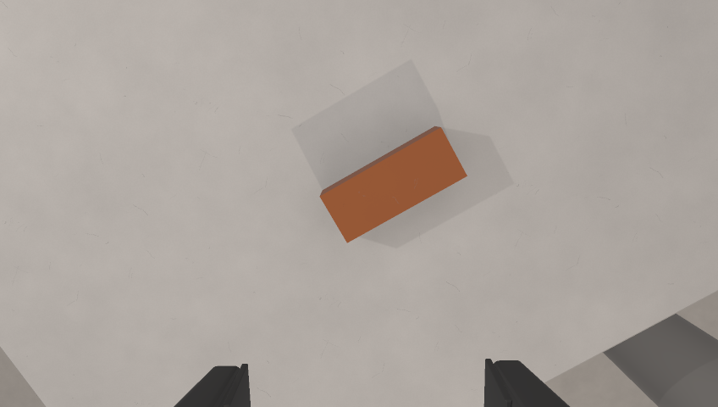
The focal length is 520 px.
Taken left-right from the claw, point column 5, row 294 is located 24.4 centimetres to the left.
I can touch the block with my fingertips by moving 1.8 centimetres to the right, 2.7 centimetres up and 18.6 centimetres forward.
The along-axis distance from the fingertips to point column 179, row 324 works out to 21.0 centimetres.
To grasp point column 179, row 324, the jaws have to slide left.
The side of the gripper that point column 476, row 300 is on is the right.
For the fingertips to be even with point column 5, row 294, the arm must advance 21.0 centimetres.
